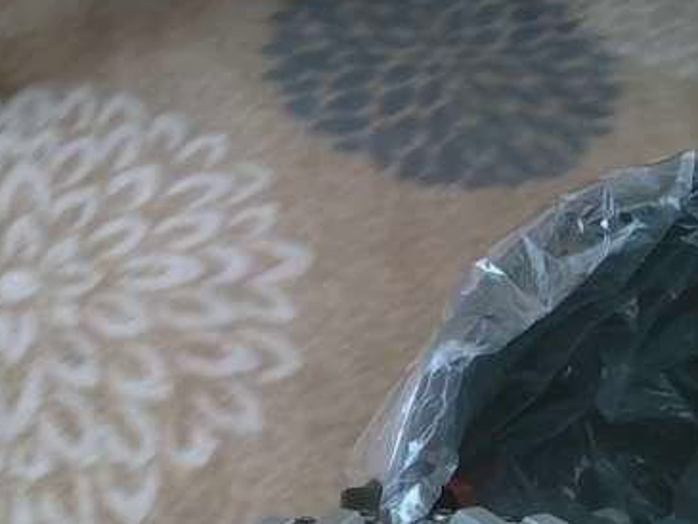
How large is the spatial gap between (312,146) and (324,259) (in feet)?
0.427

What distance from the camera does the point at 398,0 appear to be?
2.800 ft

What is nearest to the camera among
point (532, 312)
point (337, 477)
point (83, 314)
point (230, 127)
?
point (532, 312)

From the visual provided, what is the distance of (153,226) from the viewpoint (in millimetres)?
633

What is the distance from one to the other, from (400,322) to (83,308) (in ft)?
0.807

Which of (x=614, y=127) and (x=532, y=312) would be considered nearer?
(x=532, y=312)

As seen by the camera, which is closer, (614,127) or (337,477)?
(337,477)

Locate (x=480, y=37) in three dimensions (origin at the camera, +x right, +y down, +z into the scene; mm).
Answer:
(141, -239, 828)

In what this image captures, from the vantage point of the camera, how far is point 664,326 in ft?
0.725

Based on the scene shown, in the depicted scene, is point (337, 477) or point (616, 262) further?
point (337, 477)

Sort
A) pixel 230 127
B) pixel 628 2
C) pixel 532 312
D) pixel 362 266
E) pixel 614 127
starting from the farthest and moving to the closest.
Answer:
pixel 628 2
pixel 614 127
pixel 230 127
pixel 362 266
pixel 532 312

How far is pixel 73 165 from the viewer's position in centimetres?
66.5

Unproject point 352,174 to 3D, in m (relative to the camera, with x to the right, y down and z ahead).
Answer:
(0.004, -0.077, 0.690)

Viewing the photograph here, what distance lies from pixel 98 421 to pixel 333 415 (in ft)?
0.546

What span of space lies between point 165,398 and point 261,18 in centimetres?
44.8

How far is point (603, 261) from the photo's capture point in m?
0.188

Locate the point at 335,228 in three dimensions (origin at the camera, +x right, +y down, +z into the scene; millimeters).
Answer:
(-11, -28, 650)

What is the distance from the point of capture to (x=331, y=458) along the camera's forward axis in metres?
0.523

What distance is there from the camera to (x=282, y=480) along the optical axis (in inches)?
20.09

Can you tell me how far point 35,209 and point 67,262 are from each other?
64 millimetres

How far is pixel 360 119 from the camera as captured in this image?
0.734 metres

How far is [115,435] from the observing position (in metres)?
0.519

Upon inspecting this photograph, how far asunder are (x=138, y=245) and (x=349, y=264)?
17.3cm
